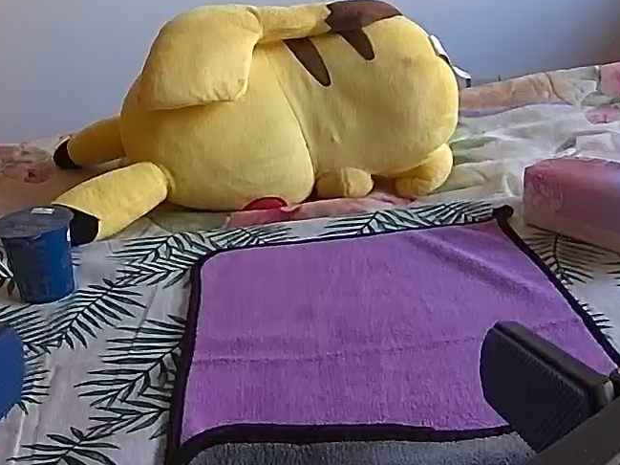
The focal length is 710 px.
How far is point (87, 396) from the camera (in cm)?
43.2
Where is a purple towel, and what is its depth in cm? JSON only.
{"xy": [374, 322], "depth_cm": 48.5}
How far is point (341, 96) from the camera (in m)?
0.76
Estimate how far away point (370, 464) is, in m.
0.33
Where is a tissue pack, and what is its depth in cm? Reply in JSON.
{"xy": [612, 209], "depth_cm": 53.9}
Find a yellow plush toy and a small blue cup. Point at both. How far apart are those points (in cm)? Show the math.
Yellow plush toy: pixel (278, 113), depth ≈ 74.9 cm
Small blue cup: pixel (36, 256), depth ≈ 54.4 cm
Gap across the image ≈ 23.4 cm
Depth gap = 74.9 − 54.4 = 20.5 cm
Distance = √(gap across the image² + depth gap²) = √(23.4² + 20.5²) = 31.1 cm
